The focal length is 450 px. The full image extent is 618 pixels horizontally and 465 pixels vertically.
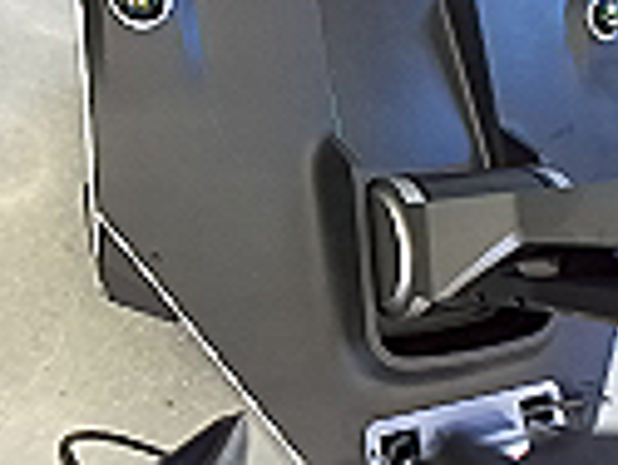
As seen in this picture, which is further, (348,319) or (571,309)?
(348,319)

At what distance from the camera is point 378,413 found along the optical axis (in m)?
0.413

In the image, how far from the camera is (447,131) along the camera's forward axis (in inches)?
20.28

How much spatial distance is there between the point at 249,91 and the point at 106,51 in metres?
0.127

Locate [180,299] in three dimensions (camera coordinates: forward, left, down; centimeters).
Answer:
(38.3, 11.0, 5.7)

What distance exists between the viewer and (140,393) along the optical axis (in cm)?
68.7

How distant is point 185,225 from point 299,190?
10.7 centimetres

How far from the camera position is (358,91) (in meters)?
0.489

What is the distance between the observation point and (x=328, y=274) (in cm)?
40.7

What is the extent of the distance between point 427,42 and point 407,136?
0.420 ft

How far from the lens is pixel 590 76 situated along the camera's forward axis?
543 millimetres

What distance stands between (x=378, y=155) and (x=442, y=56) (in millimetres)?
161

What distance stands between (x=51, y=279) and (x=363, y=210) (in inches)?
20.10

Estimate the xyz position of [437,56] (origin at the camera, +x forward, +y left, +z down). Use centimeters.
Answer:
(53.1, -15.2, -20.8)

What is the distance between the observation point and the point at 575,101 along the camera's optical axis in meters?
0.533

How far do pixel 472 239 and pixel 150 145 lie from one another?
27.8 cm

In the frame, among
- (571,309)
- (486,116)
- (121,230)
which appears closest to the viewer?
(571,309)

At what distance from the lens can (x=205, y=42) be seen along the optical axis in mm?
416

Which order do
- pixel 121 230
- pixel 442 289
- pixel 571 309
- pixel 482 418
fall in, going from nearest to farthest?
1. pixel 571 309
2. pixel 442 289
3. pixel 121 230
4. pixel 482 418

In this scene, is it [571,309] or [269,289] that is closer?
[571,309]

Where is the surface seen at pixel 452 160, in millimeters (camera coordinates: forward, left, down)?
(511, -164, -82)

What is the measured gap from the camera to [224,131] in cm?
41.1

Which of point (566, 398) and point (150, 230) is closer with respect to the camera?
point (150, 230)
